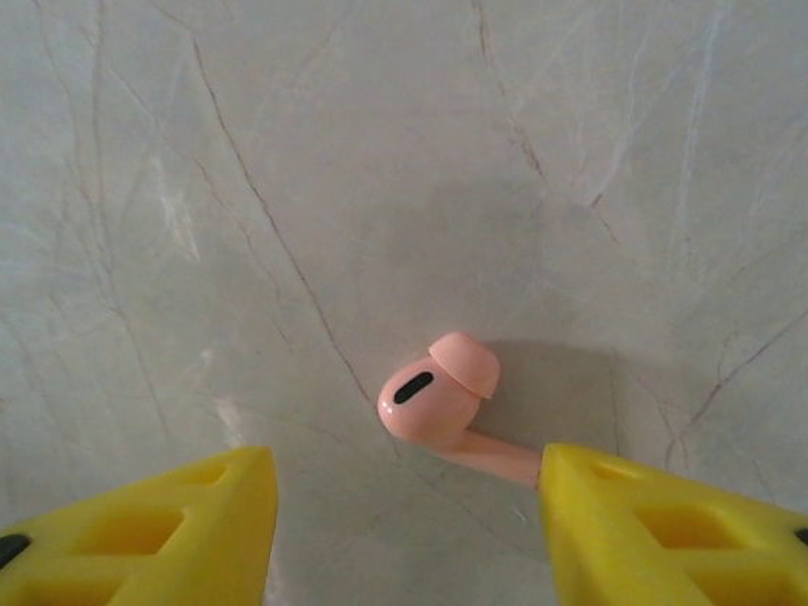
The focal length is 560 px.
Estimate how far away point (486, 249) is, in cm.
10.3
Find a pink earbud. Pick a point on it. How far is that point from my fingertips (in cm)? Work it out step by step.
Where the fingertips would meet: pixel (405, 476), depth ≈ 9.3 cm
Pink earbud: pixel (429, 399), depth ≈ 9.2 cm
Forward = object depth - fingertip depth = 9.2 - 9.3 = -0.1 cm
Right of the fingertips ≈ 0.4 cm
Down from the fingertips ≈ -1.3 cm
Total distance = √(forward² + right² + down²) = √((-0.1)² + 0.4² + (-1.3)²) = 1.4 cm
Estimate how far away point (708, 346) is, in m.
0.10
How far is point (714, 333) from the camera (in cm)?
9.9
